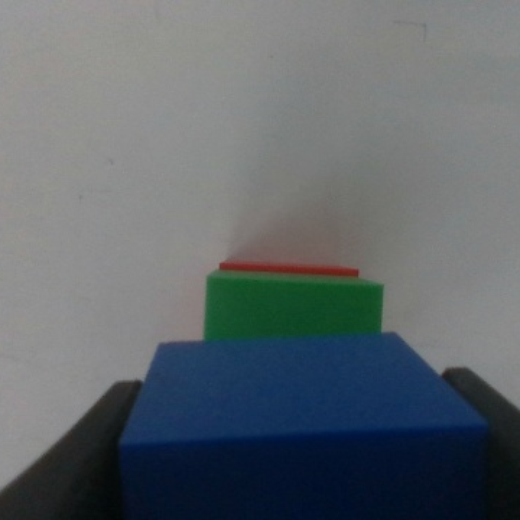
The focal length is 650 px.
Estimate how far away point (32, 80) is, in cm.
28.0
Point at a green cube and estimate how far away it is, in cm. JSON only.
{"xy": [262, 304], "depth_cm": 21.4}
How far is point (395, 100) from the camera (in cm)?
29.3
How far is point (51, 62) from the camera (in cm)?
28.1
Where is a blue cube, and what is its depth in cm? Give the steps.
Location: (288, 428)
Edges: (126, 426), (486, 426)
Size in the image = 486 - 126 = 360 px
True size: about 5.5 cm
Depth = focal length * true size / size in the image = 650 * 5.5 / 360 = 9.9 cm
